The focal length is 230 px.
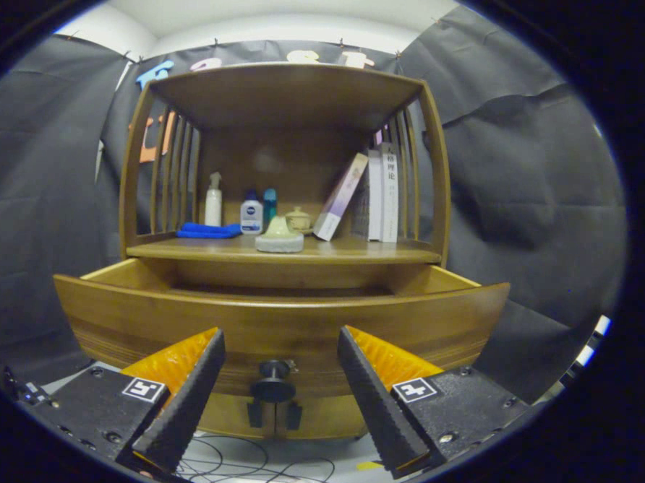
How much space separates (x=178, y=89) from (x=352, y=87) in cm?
37.1

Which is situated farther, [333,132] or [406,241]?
[333,132]

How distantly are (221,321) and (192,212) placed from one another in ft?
1.86

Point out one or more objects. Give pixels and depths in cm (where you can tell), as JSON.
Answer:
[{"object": "white spray bottle", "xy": [213, 201], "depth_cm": 58.4}, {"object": "small lidded pot", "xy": [298, 218], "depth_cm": 59.9}, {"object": "folded blue cloth", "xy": [209, 230], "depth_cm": 50.7}, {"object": "countertop", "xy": [366, 250]}, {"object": "wooden top shelf", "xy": [285, 89], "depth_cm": 39.2}]

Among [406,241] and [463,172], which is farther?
[463,172]

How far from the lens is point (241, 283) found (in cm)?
48.2

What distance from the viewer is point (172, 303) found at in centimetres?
15.0

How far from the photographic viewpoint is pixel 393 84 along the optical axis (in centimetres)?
35.3

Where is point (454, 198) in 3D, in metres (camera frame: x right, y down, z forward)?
(0.622, -0.224, 0.935)

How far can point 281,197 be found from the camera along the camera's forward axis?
66.5cm

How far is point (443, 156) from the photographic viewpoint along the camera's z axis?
33.6cm

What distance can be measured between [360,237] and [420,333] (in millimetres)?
429

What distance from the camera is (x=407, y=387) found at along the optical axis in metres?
0.07

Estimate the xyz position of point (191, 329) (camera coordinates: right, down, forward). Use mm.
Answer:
(-104, 85, 156)

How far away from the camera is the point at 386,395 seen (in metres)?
0.07

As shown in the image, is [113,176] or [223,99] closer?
[223,99]

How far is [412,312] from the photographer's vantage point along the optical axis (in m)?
0.18

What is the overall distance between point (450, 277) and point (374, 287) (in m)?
0.24
